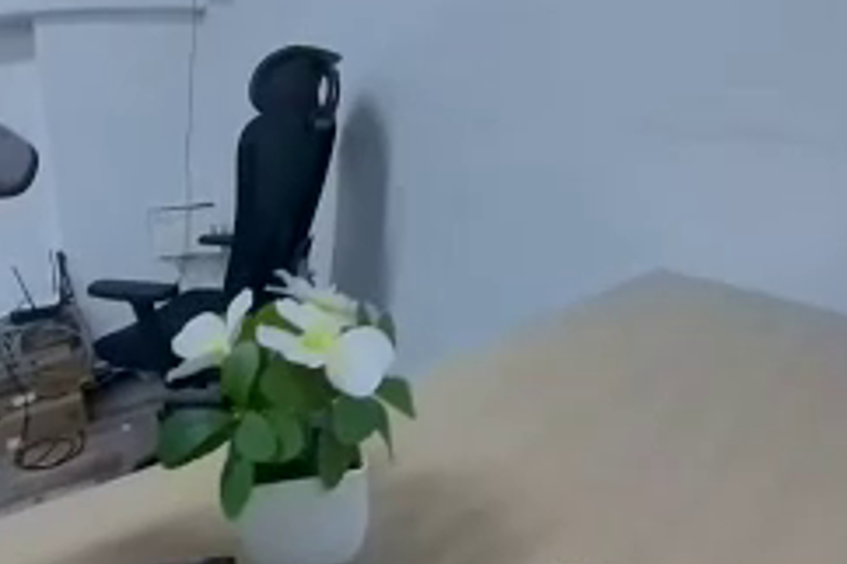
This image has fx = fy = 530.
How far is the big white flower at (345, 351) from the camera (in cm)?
22.2
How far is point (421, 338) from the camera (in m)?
1.349
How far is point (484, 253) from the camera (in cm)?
111.7
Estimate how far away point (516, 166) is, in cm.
99.5
